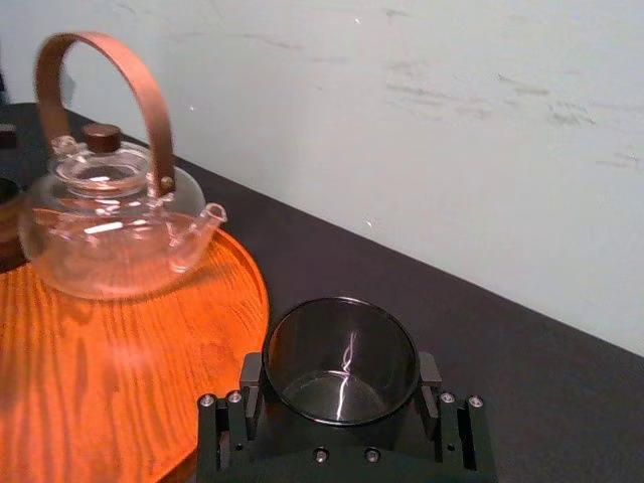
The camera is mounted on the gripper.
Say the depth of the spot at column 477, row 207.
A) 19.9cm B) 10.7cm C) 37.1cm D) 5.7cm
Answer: C
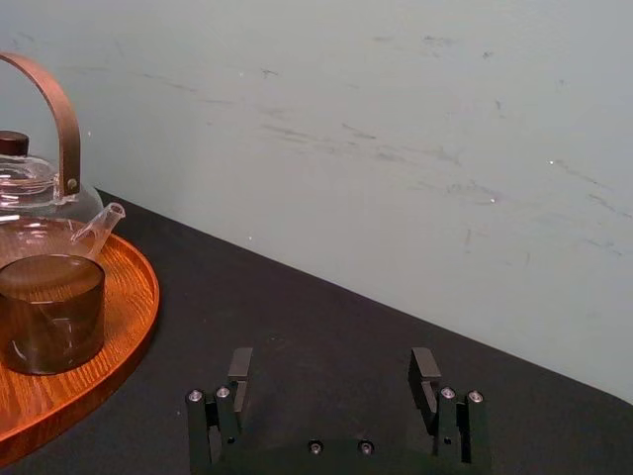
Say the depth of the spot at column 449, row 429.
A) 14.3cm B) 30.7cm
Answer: A
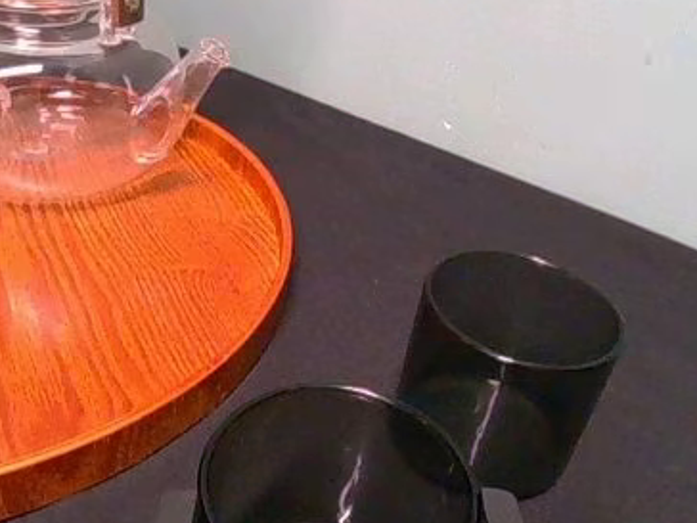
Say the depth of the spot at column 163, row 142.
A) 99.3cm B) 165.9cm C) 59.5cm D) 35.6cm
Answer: D
